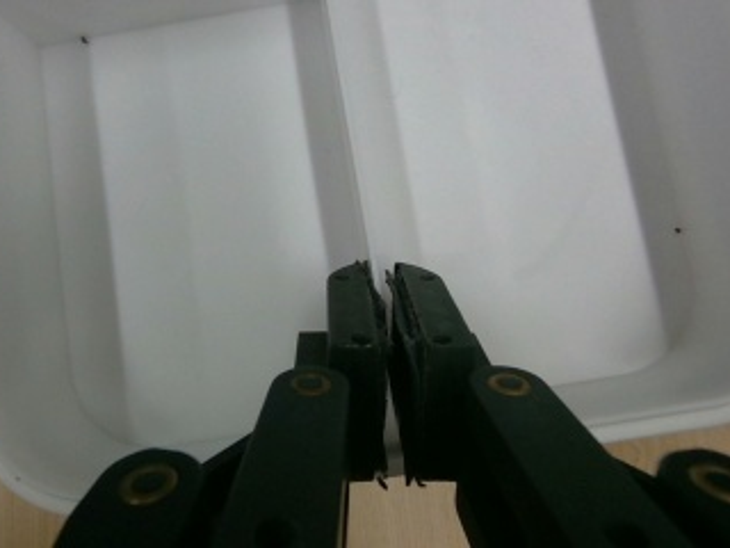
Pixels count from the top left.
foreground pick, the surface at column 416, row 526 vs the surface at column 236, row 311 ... The surface at column 236, row 311.
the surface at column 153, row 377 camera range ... 17.1 cm.
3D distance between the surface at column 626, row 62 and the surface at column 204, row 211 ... 16.2 cm.
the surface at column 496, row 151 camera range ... 18.7 cm.
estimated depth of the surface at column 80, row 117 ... 17.9 cm.
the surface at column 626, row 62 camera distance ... 18.3 cm.
